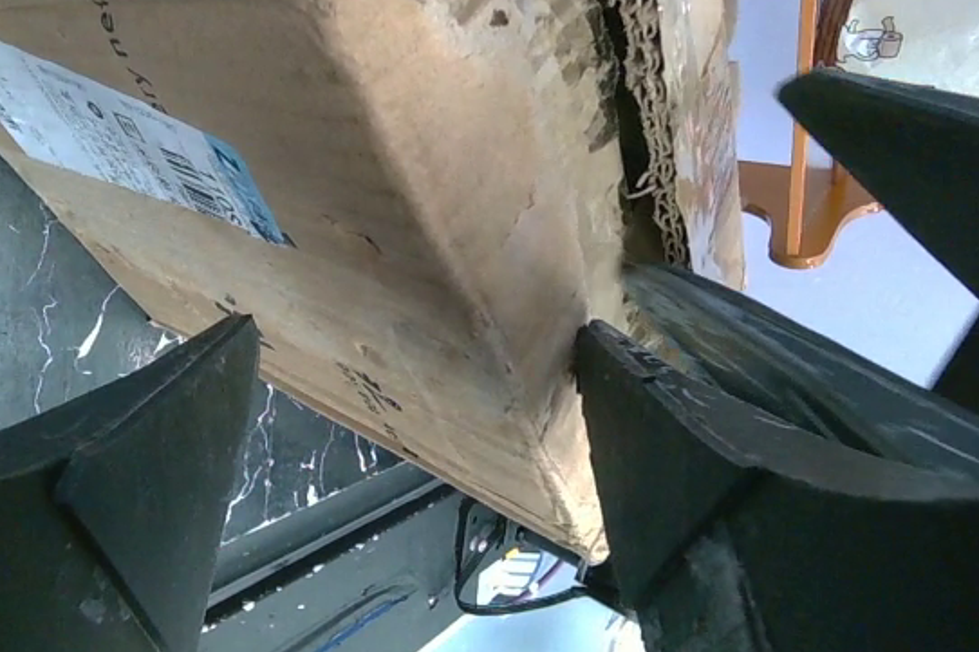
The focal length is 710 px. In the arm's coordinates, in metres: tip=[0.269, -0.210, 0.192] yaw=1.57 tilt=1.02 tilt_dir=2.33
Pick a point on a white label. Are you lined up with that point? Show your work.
White label: pixel (71, 123)
Spot straight below the gripper: (340, 307)
Gap right in the image ≈ -0.031 m
Gap up in the image ≈ 0.041 m
Image right, in the arm's axes = (cos(yaw), sin(yaw)) = (cos(1.57), sin(1.57)) = (0.001, 1.000)
Image up, in the arm's axes = (-sin(yaw), cos(yaw)) = (-1.000, 0.001)
Move = gap right × image right + gap up × image up = -0.031 × (0.001, 1.000) + 0.041 × (-1.000, 0.001) = (-0.041, -0.031) m
Goal = tip + move = (0.269, -0.210) + (-0.041, -0.031) = (0.228, -0.241) m
Distance to move = √((-0.041)² + (-0.031)²) = 0.051 m
Lined up (within 0.02 m)? 0.051 ≥ 0.02, so no
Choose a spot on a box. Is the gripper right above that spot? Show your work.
Box: pixel (284, 51)
Spot straight below the gripper: (340, 307)
Gap right in the image ≈ -0.048 m
Gap up in the image ≈ 0.056 m
Image right, in the arm's axes = (cos(yaw), sin(yaw)) = (cos(1.57), sin(1.57)) = (0.001, 1.000)
Image up, in the arm's axes = (-sin(yaw), cos(yaw)) = (-1.000, 0.001)
Move = gap right × image right + gap up × image up = -0.048 × (0.001, 1.000) + 0.056 × (-1.000, 0.001) = (-0.056, -0.048) m
Goal = tip + move = (0.269, -0.210) + (-0.056, -0.048) = (0.213, -0.258) m
Distance to move = √((-0.056)² + (-0.048)²) = 0.074 m
Lined up (within 0.02 m)? 0.074 ≥ 0.02, so no
